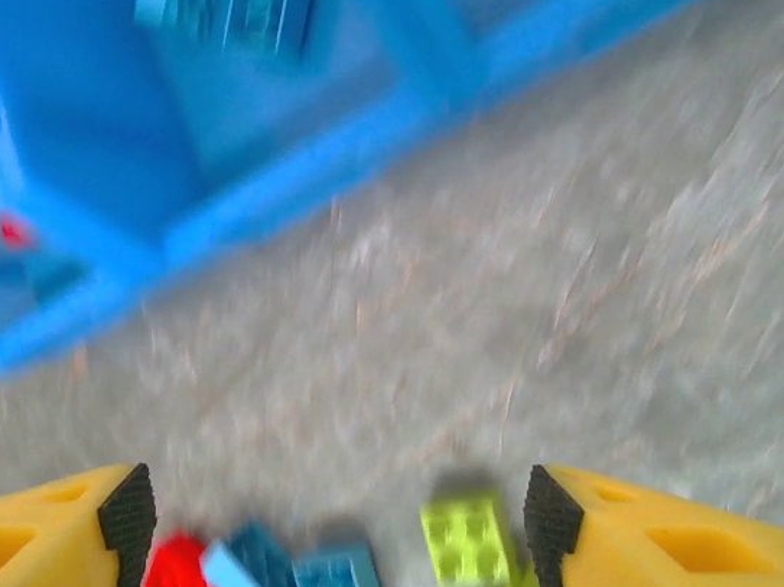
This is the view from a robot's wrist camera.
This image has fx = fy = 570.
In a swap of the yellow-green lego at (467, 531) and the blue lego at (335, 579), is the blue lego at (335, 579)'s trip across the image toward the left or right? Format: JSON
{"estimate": "right"}
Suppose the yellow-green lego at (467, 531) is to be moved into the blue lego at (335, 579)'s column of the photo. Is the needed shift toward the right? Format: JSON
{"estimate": "no"}
